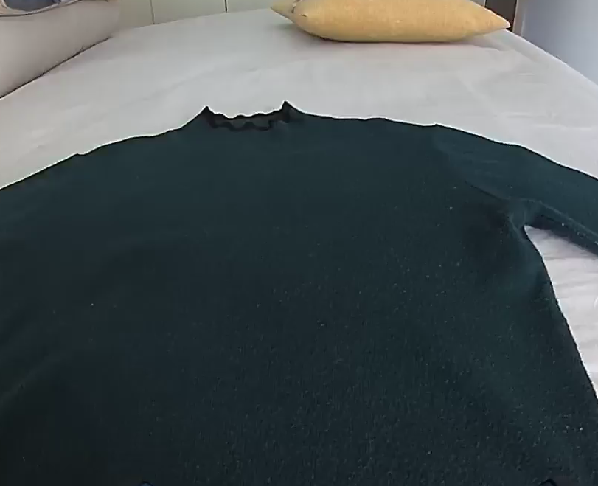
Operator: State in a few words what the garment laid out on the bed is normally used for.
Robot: Wearing on the upper body
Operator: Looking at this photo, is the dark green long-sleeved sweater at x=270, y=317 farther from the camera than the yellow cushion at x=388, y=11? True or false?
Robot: false
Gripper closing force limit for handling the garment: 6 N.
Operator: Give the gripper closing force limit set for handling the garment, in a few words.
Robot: 6 N
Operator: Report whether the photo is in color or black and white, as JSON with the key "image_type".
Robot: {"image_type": "color"}
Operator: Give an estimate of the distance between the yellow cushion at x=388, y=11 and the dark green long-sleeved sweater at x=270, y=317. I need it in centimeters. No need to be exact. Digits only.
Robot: 74
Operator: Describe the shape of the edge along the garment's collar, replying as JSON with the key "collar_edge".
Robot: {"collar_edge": "wavy"}
